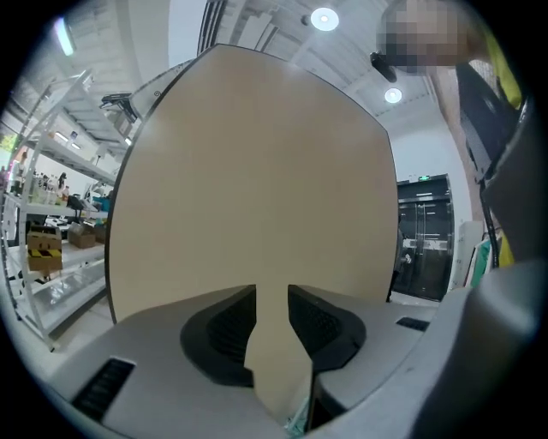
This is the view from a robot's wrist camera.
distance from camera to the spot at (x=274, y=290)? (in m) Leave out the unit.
0.246
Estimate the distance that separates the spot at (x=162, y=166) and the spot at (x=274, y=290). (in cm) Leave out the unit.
32.1
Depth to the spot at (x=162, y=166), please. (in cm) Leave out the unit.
18.1
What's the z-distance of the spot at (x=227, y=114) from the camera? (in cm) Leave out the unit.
22.3
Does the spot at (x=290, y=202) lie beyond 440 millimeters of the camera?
No.
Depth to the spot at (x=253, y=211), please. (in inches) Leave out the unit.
9.3
